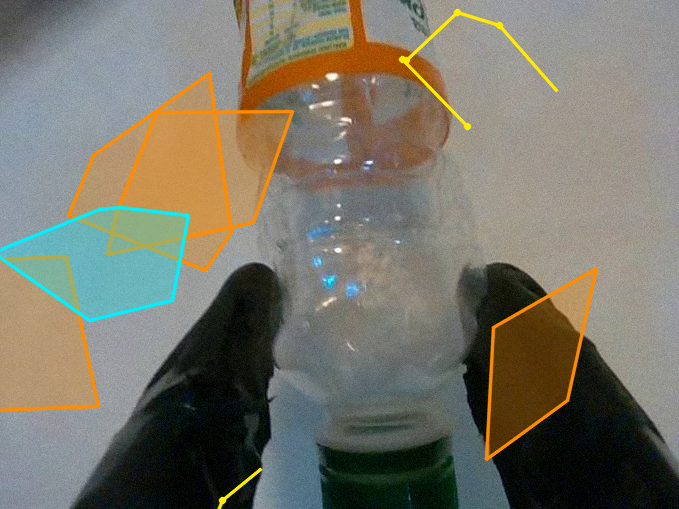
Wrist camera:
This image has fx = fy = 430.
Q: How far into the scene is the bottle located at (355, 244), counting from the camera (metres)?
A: 0.088 m
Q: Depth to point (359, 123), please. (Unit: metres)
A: 0.090 m
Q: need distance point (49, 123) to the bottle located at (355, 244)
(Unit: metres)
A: 0.195 m
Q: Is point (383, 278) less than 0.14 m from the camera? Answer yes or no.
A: yes
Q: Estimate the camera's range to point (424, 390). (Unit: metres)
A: 0.082 m
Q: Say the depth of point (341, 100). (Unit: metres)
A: 0.088 m
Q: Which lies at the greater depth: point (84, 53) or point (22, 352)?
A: point (84, 53)
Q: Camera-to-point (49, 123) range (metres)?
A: 0.208 m
